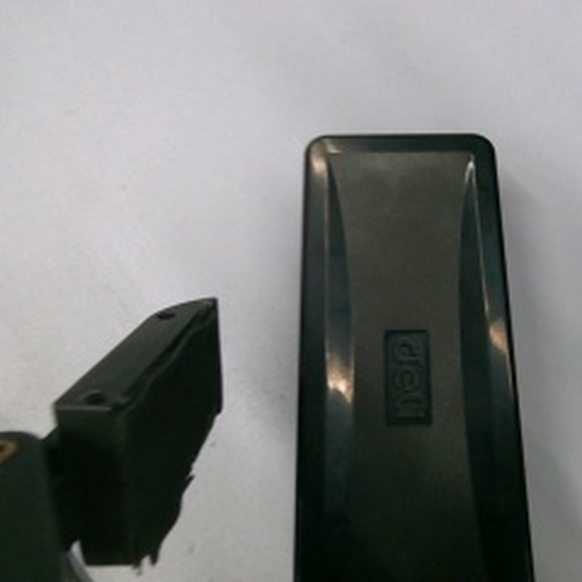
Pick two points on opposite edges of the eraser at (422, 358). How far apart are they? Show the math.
Actual size ≈ 4.7 cm
Opposite edges: (301, 358), (512, 358)
Apparent size = 512 - 301 = 211 px
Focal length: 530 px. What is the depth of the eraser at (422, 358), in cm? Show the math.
Depth = focal length * actual size / apparent size = 530 * 4.7 / 211 = 11.8 cm
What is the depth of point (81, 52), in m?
0.18
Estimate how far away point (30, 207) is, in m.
0.16
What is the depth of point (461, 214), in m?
0.13
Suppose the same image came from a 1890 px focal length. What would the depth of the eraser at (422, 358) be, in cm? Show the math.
Depth = focal length * actual size / apparent size = 1890 * 4.7 / 211 = 42.1 cm
